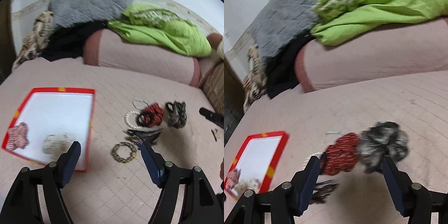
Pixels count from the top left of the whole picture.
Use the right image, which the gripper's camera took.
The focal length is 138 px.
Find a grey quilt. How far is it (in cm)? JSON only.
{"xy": [286, 17], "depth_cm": 47.8}
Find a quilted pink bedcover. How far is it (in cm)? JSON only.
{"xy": [430, 112], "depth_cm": 28.2}
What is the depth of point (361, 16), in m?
0.360
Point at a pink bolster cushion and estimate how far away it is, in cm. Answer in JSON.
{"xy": [382, 57], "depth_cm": 42.7}
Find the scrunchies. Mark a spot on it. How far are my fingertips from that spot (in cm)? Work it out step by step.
Where the fingertips would meet: pixel (351, 162), depth ≈ 12.9 cm
Scrunchies: pixel (341, 156), depth ≈ 26.2 cm
Forward = object depth − fingertip depth = 26.2 − 12.9 = 13.3 cm
Right of the fingertips ≈ -1.8 cm
Down from the fingertips ≈ 2.7 cm
Total distance = √(forward² + right² + down²) = √(13.3² + (-1.8)² + 2.7²) = 13.7 cm
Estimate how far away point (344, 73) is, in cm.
50.8
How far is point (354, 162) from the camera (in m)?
0.264
